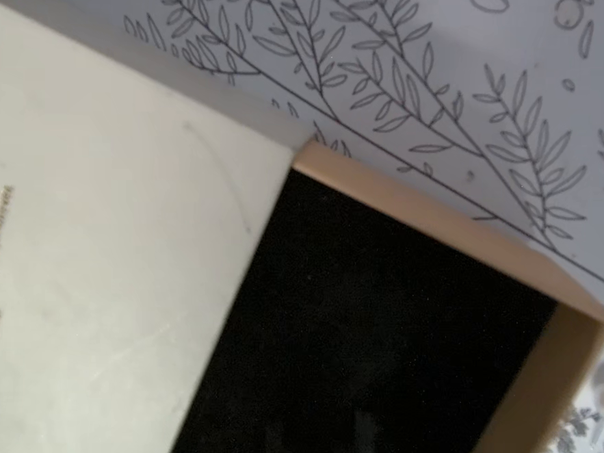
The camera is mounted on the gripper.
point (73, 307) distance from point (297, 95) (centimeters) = 6
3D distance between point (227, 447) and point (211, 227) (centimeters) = 5
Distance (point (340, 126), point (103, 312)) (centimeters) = 6
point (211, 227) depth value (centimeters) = 8
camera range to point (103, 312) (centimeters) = 9
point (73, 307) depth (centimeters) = 9
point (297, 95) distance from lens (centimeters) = 10
